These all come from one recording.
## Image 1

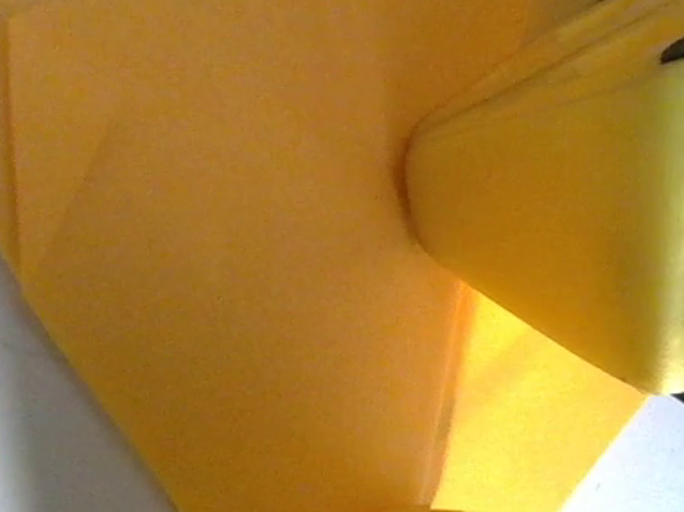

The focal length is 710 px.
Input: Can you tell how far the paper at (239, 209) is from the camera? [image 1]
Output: 7.9 centimeters
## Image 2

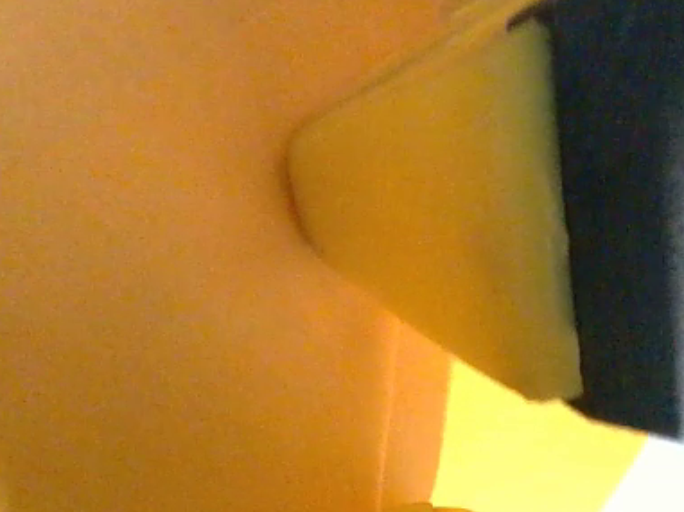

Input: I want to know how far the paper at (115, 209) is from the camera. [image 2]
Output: 7.5 centimeters
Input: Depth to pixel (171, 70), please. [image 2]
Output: 7.8 centimeters
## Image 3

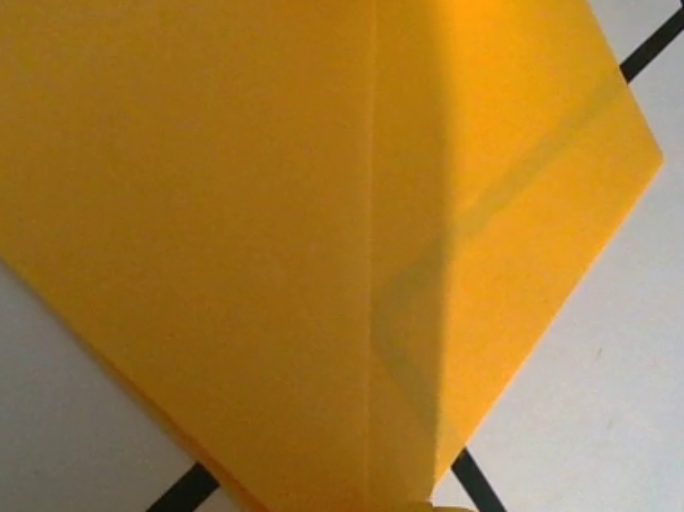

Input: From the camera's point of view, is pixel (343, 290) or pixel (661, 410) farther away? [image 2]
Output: pixel (343, 290)
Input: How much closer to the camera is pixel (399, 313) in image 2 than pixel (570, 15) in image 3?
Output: 4.3 centimeters
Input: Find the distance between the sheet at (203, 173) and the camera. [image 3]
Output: 8.2 centimeters
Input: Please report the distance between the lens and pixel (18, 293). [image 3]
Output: 7.2 centimeters
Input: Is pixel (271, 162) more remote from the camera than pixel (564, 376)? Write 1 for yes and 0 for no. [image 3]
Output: 0
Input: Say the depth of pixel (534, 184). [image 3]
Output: 11.2 centimeters
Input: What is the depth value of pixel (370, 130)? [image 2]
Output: 6.6 centimeters
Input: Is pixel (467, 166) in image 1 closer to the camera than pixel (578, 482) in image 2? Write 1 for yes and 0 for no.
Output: 1
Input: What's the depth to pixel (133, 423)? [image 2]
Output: 7.5 centimeters
